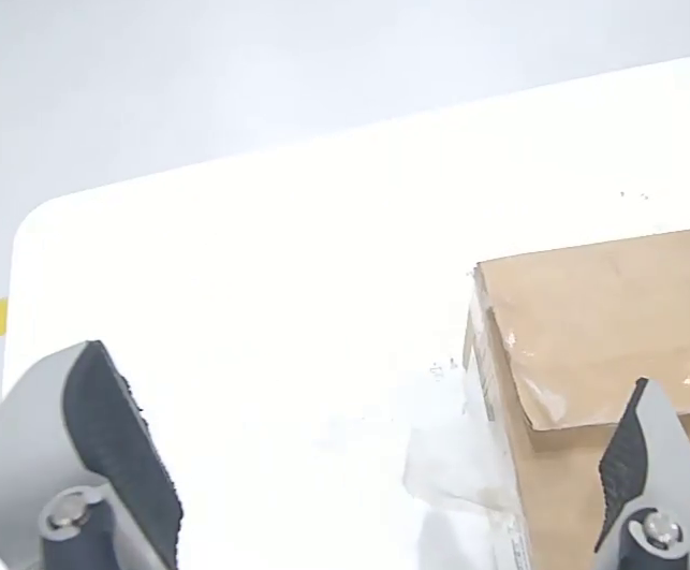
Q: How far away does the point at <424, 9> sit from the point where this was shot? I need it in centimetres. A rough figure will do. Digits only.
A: 153
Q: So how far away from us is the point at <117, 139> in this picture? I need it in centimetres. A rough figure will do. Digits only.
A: 146
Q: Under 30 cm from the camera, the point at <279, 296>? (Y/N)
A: N
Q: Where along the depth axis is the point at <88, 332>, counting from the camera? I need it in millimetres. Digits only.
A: 501
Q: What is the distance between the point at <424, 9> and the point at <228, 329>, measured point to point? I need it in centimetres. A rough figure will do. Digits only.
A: 137
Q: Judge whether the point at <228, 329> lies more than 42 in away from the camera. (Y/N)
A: N
